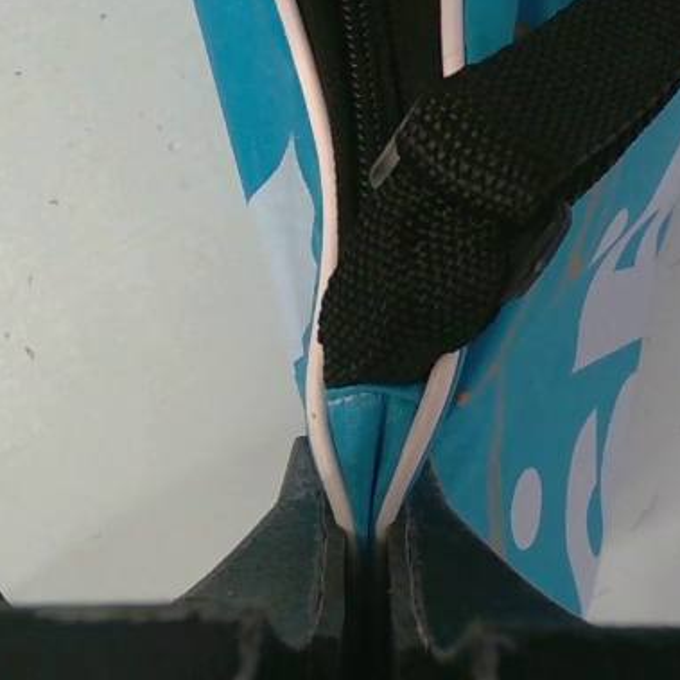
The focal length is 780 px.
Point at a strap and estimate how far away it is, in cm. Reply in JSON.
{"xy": [521, 128], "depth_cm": 9.1}
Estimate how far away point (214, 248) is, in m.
0.27
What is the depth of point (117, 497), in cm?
28.2
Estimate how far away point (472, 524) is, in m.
0.17
